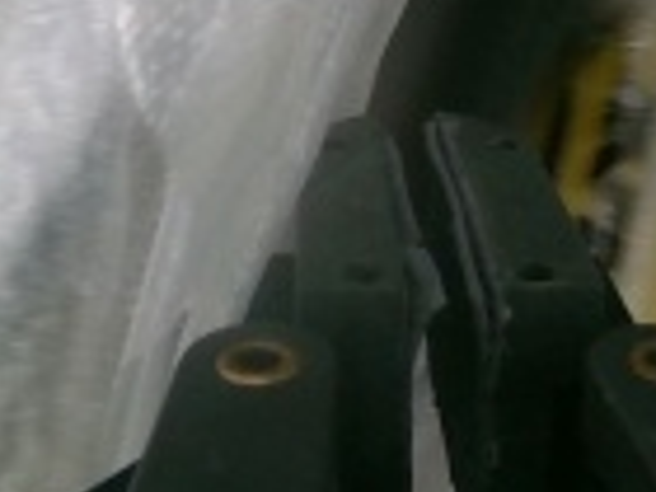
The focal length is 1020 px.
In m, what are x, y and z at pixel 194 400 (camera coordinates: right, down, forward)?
(-0.009, 0.010, 0.070)

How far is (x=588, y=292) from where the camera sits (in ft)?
0.253

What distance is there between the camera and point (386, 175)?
9.8 cm

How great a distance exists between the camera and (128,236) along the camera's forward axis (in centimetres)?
17.1

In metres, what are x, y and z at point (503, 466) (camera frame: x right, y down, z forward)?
(0.013, 0.016, 0.079)

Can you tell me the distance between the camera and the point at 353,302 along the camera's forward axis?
7.8cm

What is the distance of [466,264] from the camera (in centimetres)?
8.6

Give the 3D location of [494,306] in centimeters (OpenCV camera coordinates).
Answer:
(1.3, 0.5, 8.0)

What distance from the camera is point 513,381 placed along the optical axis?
0.077 meters

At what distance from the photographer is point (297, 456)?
0.064 metres

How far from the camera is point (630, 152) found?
7.02 inches

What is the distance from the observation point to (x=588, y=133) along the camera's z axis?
17.6 centimetres
